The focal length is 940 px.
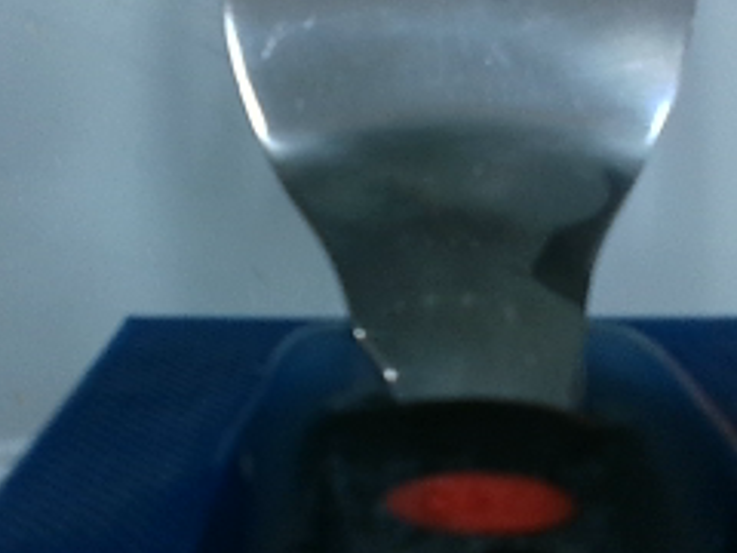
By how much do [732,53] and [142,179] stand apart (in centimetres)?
11.6

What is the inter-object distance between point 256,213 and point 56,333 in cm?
3.9

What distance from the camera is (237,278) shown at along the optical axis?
0.163 metres

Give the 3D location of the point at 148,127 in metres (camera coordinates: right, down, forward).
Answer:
(-0.041, -0.028, 0.175)

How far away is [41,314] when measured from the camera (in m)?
0.161

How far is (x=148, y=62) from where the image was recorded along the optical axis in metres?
0.181

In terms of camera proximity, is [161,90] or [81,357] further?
[161,90]

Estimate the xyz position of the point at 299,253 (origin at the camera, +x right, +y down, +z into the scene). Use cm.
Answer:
(-1.2, -0.4, 16.4)

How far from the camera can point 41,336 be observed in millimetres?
159

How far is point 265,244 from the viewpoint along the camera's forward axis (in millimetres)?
165

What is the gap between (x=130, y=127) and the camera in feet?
0.574

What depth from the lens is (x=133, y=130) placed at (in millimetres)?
175

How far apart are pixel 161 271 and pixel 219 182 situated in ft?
0.065

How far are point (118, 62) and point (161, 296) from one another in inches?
1.98

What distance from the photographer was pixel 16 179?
0.560 ft

